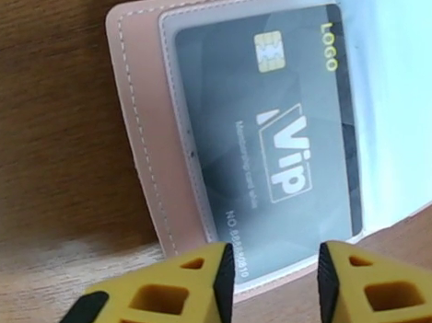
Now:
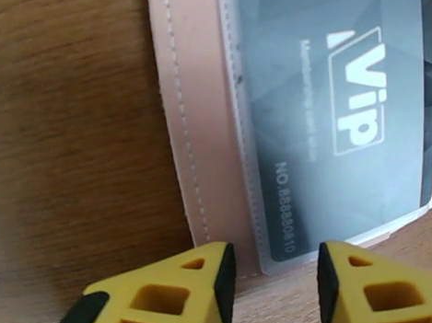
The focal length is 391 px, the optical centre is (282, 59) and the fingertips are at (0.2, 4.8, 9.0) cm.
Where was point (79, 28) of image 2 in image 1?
[72, 118]
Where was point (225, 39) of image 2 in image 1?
[178, 126]
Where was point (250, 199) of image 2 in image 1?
[207, 237]
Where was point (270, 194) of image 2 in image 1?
[224, 234]
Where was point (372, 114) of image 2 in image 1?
[299, 169]
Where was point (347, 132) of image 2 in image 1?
[280, 184]
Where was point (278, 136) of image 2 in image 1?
[225, 192]
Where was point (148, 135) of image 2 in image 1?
[127, 190]
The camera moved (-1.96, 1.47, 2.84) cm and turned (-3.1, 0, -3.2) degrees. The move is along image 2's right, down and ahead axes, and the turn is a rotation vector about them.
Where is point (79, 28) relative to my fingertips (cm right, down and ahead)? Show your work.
Same point in image 1: (72, 118)
Lens distortion: too large to triangulate
Depth by eye ~ 7.2 cm
Right of the camera ~ -4.2 cm
Down from the camera ~ -0.7 cm
From the fingertips = (right, down, depth) - fingertips = (-4.2, -0.7, 7.2) - (0.2, 4.8, 9.0) = (-4.4, -5.5, -1.8) cm
Between the fingers? no
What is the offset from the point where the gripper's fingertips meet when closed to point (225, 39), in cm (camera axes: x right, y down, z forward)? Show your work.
Same point in image 1: (178, 126)
Lens distortion: small
Corrected for the turn = (178, 126) rotated by (3.1, 0, 3.2) degrees = (176, 99)
Parallax in y = 99 - 39 = 60 px
Pixels from centre = 99 - 59 = 40 px
Depth = (focal length * move down - pixels from centre * move ahead) / parallax = (391 * 1.47 - 40 * 2.84) / 60 = (574.77 - 113.6) / 60 = 461.17 / 60 = 7.7 cm
Right of the camera = (x - centre x) * depth / focal length = (225 - 282) * 7.7 / 391 = -1.1 cm
Down from the camera = (y - centre y) * depth / focal length = (39 - 59) * 7.7 / 391 = -0.4 cm
From the fingertips = (right, down, depth) - fingertips = (-1.1, -0.4, 7.7) - (0.2, 4.8, 9.0) = (-1.3, -5.2, -1.3) cm
Between the fingers? no
